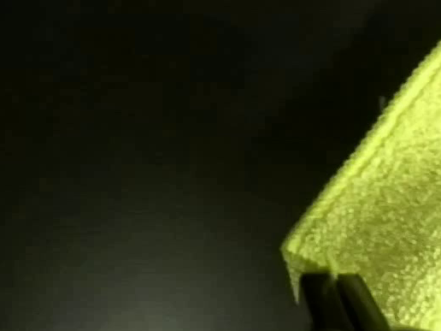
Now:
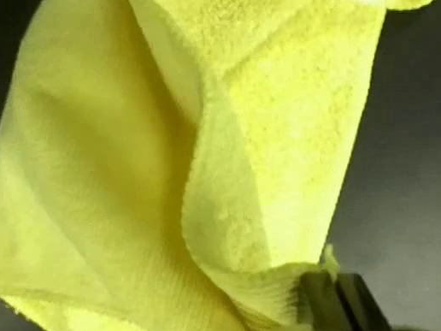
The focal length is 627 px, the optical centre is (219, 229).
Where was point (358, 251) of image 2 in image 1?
out of view
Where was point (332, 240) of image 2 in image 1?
out of view
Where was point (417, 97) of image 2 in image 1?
out of view
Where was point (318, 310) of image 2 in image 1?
on the gripper
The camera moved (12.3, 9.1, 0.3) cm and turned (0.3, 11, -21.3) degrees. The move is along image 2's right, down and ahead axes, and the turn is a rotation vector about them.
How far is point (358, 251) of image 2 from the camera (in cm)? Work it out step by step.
Match in image 1: out of view, so can't triangulate
Depth by eye ~ 28.5 cm
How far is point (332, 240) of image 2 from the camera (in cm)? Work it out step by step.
Match in image 1: out of view, so can't triangulate
Depth by eye ~ 28.2 cm
